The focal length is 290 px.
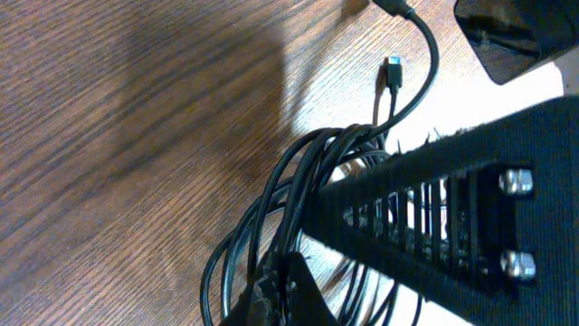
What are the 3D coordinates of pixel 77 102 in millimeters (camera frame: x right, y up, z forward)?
(-83, 24, 114)

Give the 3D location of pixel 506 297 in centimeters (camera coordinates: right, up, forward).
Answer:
(5.5, -3.4, 7.4)

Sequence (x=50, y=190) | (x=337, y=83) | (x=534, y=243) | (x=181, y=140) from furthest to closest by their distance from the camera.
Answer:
(x=337, y=83) > (x=181, y=140) > (x=50, y=190) > (x=534, y=243)

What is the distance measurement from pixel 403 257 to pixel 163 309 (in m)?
0.103

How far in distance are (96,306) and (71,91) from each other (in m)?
0.085

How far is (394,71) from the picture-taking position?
0.664ft

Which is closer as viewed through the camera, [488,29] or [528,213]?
[528,213]

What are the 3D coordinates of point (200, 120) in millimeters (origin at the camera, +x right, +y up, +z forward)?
(-42, 20, 138)

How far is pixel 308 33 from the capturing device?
171mm

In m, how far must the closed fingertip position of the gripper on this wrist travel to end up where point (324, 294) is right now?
0.089

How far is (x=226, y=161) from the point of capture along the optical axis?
5.65 inches

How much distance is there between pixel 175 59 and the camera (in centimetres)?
13.3

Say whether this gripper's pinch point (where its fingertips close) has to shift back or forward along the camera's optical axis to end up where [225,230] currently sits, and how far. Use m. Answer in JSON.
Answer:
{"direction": "forward", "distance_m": 0.047}

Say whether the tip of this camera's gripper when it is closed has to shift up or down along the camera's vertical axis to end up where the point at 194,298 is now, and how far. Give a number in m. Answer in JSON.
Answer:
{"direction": "down", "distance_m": 0.028}

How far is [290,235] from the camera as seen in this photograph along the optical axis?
10.2 centimetres

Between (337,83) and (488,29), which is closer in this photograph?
(488,29)

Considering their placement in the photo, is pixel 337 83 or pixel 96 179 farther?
pixel 337 83

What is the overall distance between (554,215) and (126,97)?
0.148 metres

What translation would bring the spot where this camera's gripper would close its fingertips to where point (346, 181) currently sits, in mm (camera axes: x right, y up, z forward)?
(20, 28, 5)

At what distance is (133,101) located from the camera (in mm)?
124

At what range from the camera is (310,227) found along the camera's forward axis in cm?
10.9

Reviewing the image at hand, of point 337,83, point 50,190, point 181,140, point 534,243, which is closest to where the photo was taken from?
point 534,243

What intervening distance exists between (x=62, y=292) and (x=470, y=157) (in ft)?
0.482

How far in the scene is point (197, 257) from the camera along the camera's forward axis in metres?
0.135

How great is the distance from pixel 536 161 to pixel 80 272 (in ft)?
0.503

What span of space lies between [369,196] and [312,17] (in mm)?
125

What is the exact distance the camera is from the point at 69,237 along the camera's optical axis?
11.1 cm
